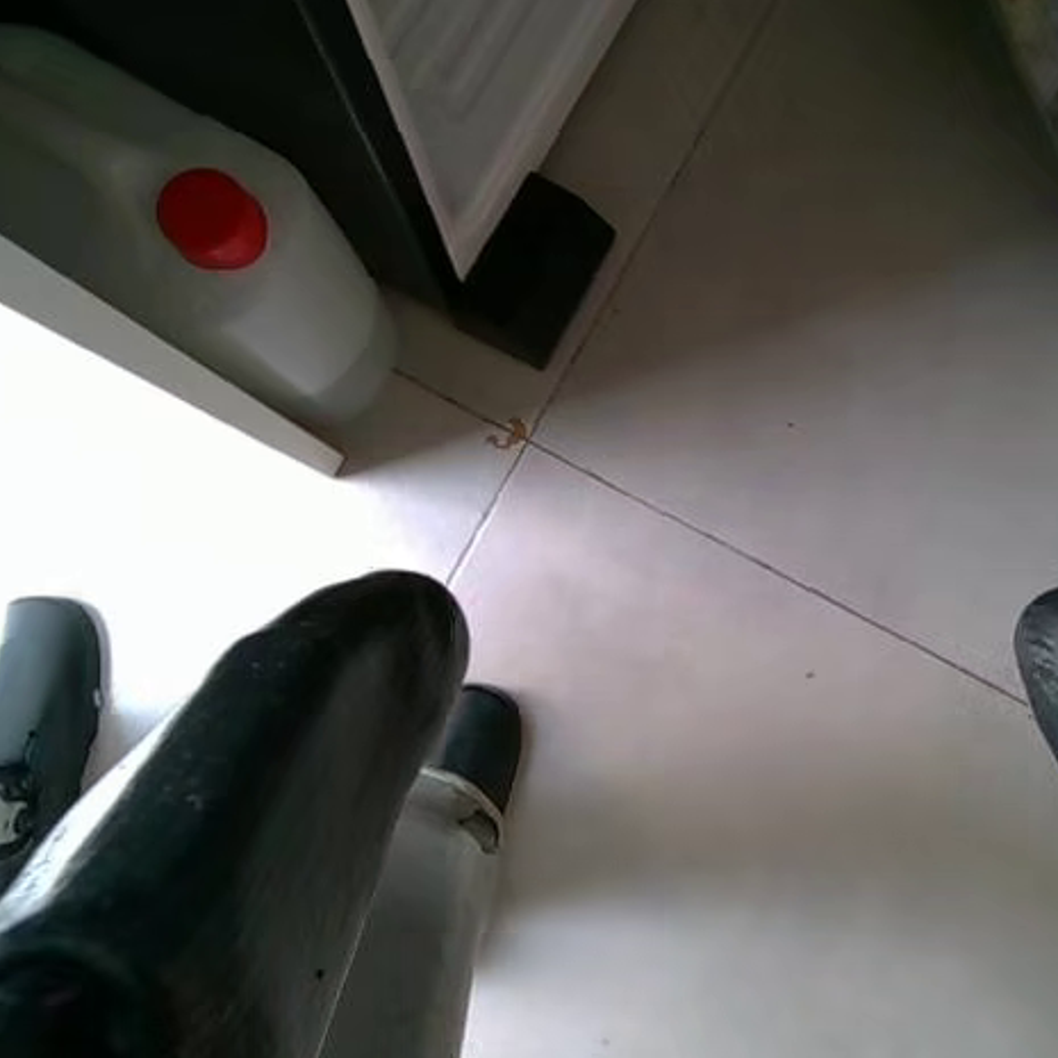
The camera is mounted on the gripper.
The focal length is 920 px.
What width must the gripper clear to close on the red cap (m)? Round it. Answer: roughly 0.05 m
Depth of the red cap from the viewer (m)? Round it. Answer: roughly 0.40 m
